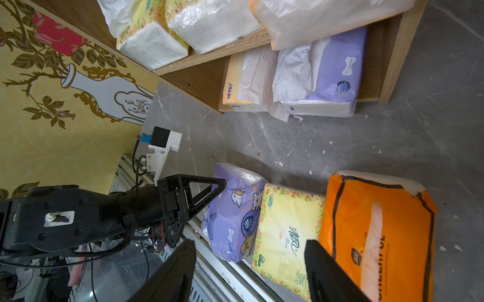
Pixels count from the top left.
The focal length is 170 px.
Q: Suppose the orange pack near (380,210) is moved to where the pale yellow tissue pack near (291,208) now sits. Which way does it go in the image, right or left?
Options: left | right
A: left
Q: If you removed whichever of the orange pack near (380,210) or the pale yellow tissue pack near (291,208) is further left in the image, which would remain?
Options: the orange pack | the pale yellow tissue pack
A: the orange pack
